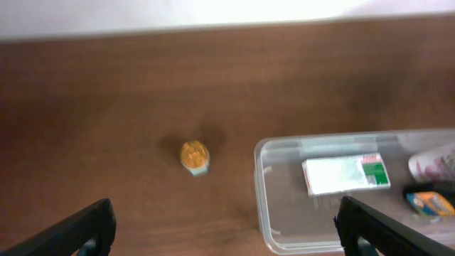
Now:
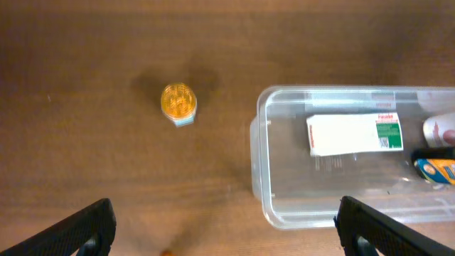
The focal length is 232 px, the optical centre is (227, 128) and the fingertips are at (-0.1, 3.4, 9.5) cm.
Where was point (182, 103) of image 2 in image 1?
[197, 156]
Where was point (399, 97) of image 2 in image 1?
[380, 140]
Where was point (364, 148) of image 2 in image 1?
[354, 185]
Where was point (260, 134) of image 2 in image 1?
[258, 177]
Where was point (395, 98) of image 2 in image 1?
[376, 141]
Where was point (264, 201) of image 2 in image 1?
[266, 234]
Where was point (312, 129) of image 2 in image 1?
[307, 172]
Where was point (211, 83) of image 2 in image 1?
[220, 139]
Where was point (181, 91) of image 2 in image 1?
[196, 147]
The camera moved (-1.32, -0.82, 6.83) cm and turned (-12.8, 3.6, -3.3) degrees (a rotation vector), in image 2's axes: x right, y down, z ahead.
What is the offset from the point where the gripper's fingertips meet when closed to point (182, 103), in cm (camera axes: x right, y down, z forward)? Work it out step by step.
Match in image 1: (197, 156)
Lens distortion: small
Without the rotation = (197, 156) rotated by (12.8, -3.6, 3.3) degrees = (182, 102)
Parallax in y = 102 − 103 = -1 px, too small to triangulate
Depth ≈ 26.2 cm
Right of the camera = (x − centre x) × depth ÷ focal length = (182 − 227) × 26.2 ÷ 232 = -5.1 cm
Down from the camera = (y − centre y) × depth ÷ focal length = (103 − 128) × 26.2 ÷ 232 = -2.8 cm
Offset = (right, down, depth) − fingertips = (-5.1, -2.8, 26.2) − (-0.1, 3.4, 9.5) = (-5.0, -6.2, 16.7) cm
Between the fingers? no
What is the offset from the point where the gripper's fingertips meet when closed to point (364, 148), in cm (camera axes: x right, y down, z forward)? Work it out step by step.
Match in image 1: (354, 185)
Lens distortion: small
Without the rotation = (354, 185) rotated by (12.8, -3.6, 3.3) degrees = (330, 137)
Parallax in x = 330 − 364 = -34 px
Pixels from centre = 330 − 227 = 103 px
Depth = (focal length × move right − pixels from centre × move ahead) ÷ parallax = (232 × (-1.32) − 103 × 6.83) ÷ (-34) = (-306.24 − 703.49) ÷ (-34) = -1009.73 ÷ (-34) = 29.7 cm
Right of the camera ≈ 17.7 cm
Down from the camera ≈ 2.6 cm
Offset = (right, down, depth) − fingertips = (17.7, 2.6, 29.7) − (-0.1, 3.4, 9.5) = (17.8, -0.8, 20.2) cm
Between the fingers? no
